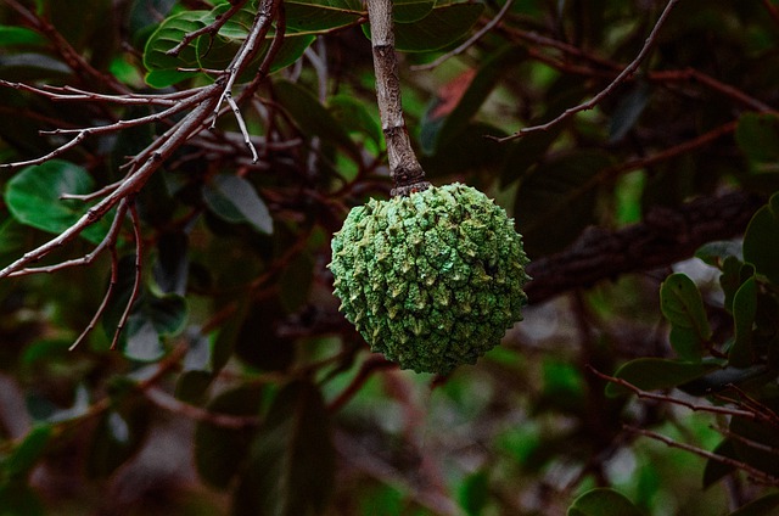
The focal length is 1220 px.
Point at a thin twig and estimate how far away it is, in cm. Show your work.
Position in the image: (136, 270)
Edge pixels: (115, 348), (134, 200)
Span in pixels = √((134 - 115)² + (348 - 200)²) = 149 px
Actual span ≈ 7.1 cm
Depth = focal length · actual span / span in pixels = 1220 · 7.1 / 149 = 58.1 cm
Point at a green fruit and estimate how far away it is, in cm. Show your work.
Position in the image: (431, 275)
Edge pixels: (329, 265), (523, 285)
Span in pixels = √((523 - 329)² + (285 - 265)²) = 195 px
Actual span ≈ 8.7 cm
Depth = focal length · actual span / span in pixels = 1220 · 8.7 / 195 = 54.4 cm
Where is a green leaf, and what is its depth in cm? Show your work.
Position in the image: (657, 374)
Edge pixels: (606, 386), (719, 366)
Span in pixels = √((719 - 606)² + (386 - 366)²) = 115 px
Actual span ≈ 5.9 cm
Depth = focal length · actual span / span in pixels = 1220 · 5.9 / 115 = 62.6 cm
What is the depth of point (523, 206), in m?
0.783
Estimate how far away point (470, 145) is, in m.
0.758
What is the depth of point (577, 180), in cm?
79.8
